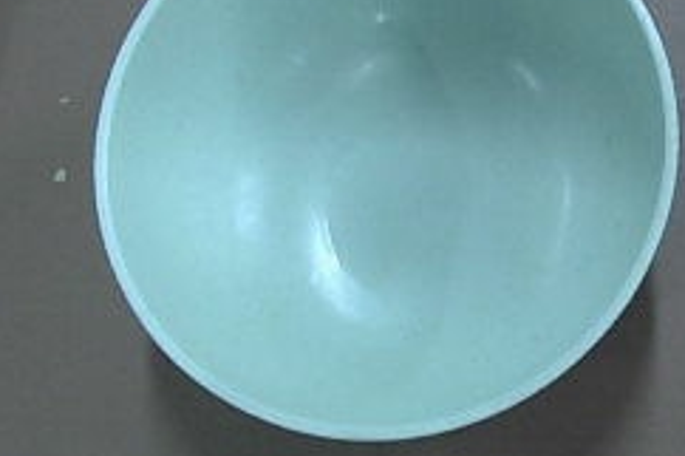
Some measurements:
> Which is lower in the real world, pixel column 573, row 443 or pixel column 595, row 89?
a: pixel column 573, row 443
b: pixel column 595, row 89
a
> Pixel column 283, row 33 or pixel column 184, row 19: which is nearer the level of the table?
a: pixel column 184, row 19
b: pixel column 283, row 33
b
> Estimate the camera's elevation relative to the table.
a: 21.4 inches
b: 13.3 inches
b
